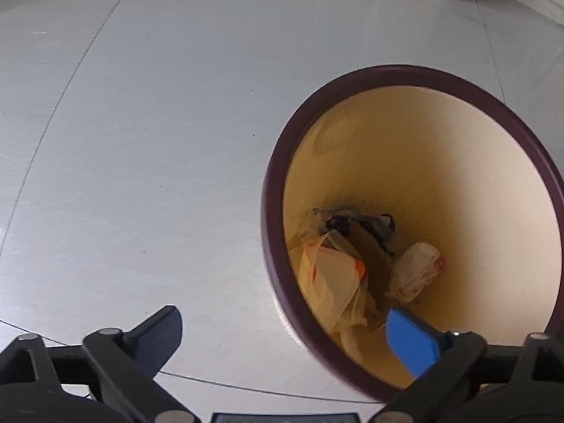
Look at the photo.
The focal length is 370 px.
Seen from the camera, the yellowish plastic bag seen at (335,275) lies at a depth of 37 centimeters.
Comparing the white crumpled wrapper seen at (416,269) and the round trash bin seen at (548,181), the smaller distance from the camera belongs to the round trash bin.
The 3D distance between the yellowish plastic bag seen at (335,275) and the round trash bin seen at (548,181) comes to 22 centimeters.
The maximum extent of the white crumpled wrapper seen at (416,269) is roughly 8 centimeters.
